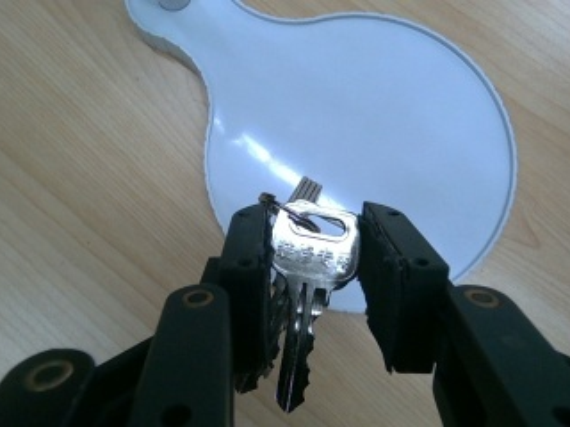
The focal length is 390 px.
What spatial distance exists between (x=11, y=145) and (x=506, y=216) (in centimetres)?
28.4

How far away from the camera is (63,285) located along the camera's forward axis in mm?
216

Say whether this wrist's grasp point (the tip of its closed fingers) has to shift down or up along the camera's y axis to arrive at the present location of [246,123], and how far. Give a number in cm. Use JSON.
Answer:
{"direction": "up", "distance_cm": 5.7}

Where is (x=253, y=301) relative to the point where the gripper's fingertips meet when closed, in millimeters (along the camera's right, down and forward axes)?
(-14, 11, -35)

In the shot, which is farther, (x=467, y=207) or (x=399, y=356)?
(x=467, y=207)

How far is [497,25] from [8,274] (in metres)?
0.323

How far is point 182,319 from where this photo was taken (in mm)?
65

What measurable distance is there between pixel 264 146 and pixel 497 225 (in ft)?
0.430

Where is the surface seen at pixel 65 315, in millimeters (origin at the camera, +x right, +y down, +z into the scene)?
(-122, 57, 213)

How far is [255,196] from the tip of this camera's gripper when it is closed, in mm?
101

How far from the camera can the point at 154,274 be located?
8.49 inches

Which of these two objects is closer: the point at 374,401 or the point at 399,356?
the point at 399,356

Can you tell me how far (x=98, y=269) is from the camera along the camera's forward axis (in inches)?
8.54

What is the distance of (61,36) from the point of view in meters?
0.239

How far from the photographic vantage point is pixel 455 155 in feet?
0.694

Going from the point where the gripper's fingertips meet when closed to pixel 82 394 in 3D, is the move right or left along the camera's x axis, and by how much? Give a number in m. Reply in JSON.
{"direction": "left", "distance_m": 0.036}

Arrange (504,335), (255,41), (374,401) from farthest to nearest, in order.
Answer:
(255,41) → (374,401) → (504,335)

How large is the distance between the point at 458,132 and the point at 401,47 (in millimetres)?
59

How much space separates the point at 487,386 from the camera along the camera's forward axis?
0.054m

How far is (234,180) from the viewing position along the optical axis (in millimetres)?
211

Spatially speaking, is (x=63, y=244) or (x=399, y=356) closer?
(x=399, y=356)

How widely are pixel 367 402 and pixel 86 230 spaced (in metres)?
0.182

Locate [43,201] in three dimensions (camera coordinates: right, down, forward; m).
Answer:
(-0.141, -0.007, 0.223)

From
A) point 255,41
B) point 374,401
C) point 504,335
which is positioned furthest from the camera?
point 255,41

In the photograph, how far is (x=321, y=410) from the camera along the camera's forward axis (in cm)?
20.3

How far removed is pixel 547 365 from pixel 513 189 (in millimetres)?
176

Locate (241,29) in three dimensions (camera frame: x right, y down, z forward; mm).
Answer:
(-26, -108, 226)
